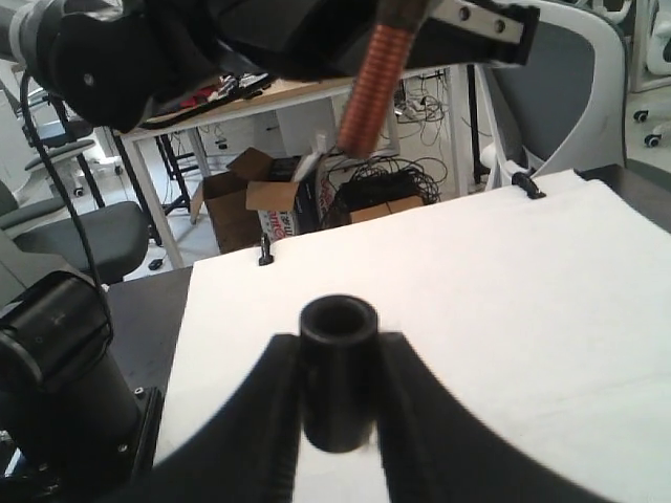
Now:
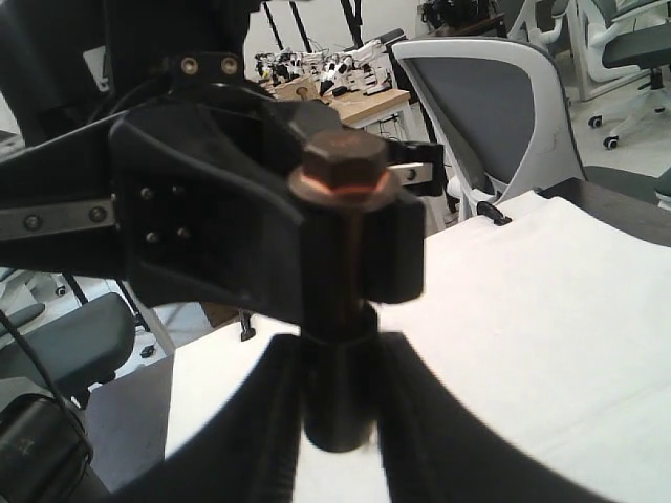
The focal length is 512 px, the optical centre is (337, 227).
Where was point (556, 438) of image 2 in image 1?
[555, 404]
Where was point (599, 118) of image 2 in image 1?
[645, 113]
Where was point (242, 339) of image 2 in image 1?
[260, 263]
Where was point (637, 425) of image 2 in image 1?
[638, 407]
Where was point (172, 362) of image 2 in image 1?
[189, 271]
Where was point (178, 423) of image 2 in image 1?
[191, 329]
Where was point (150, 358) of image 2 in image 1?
[157, 271]
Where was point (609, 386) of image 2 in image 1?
[616, 366]
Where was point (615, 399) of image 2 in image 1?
[620, 380]
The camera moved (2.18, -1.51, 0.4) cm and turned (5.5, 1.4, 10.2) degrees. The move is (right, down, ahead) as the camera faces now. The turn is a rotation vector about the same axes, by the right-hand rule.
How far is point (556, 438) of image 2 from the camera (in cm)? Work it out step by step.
Same point in image 1: (555, 404)
Lens distortion: small
Corrected for the turn = (555, 404) rotated by (-5.5, -1.4, -10.2) degrees = (581, 416)
Parallax in x = 581 - 556 = 25 px
Pixels from centre = 581 - 337 = 244 px
Depth = (focal length * move right - pixels from centre * move ahead) / parallax = (512 * 2.18 - 244 * 0.4) / 25 = (1116.16 - 97.6) / 25 = 1018.56 / 25 = 40.7 cm
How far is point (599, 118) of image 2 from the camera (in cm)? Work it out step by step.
Same point in image 1: (645, 113)
Lens distortion: small
Corrected for the turn = (645, 113) rotated by (-5.5, -1.4, -10.2) degrees = (602, 115)
Parallax in x = 602 - 599 = 3 px, too small to triangulate
Depth by eye ≈ 290.1 cm
